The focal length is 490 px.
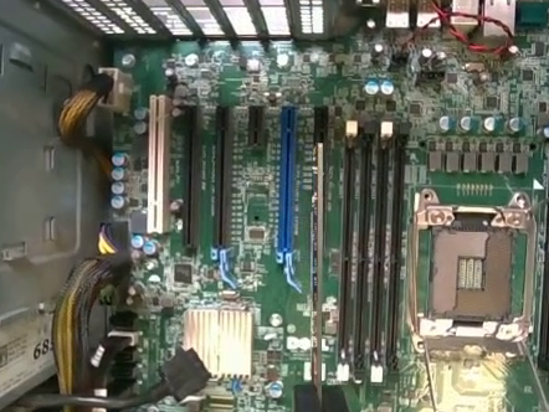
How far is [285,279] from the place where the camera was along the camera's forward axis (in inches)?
12.39

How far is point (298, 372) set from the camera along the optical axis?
315mm

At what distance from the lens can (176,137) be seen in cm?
31.9

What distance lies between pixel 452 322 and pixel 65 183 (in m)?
0.248

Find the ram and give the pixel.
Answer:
(318, 274)

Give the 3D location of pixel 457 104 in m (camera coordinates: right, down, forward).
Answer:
(0.114, -0.063, 0.302)

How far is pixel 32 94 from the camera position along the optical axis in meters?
0.248

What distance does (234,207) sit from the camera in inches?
12.48

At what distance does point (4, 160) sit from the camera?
0.744ft

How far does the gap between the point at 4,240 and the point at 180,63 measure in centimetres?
15.5

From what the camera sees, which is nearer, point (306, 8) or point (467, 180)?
point (306, 8)

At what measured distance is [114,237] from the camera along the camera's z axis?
299mm

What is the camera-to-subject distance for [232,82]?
0.315m

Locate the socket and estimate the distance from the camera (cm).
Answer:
(471, 274), 30.2 cm

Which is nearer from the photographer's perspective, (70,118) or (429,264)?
(70,118)

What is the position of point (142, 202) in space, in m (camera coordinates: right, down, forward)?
(-0.087, -0.002, 0.322)

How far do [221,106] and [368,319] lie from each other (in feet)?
0.537

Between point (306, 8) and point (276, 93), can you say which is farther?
point (276, 93)

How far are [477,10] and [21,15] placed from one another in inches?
9.35
